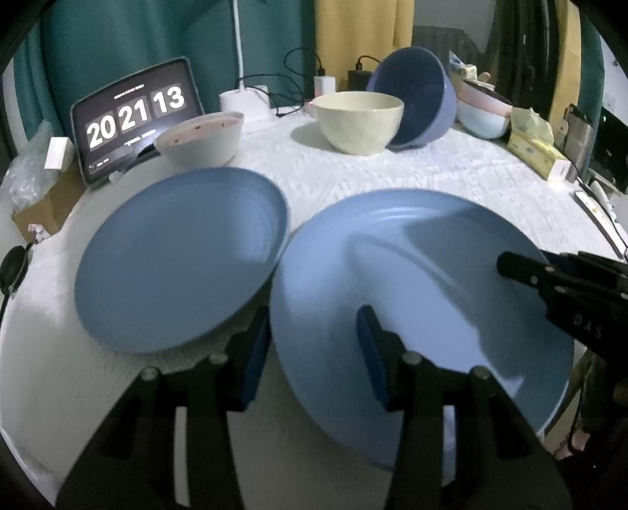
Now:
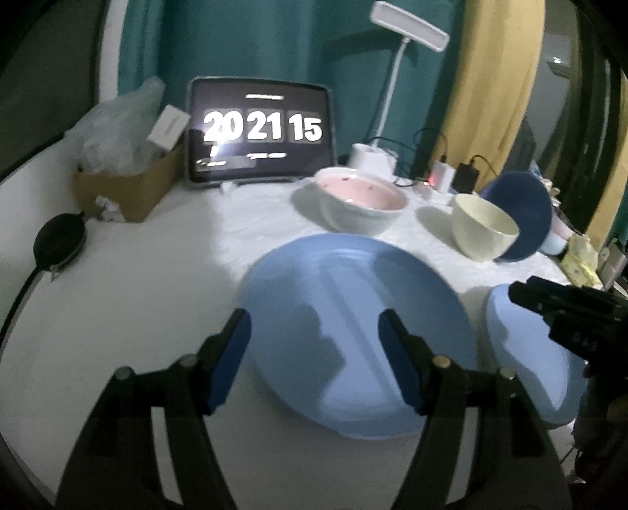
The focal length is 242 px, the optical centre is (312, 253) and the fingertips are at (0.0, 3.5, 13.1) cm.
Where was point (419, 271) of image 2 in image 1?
[245, 181]
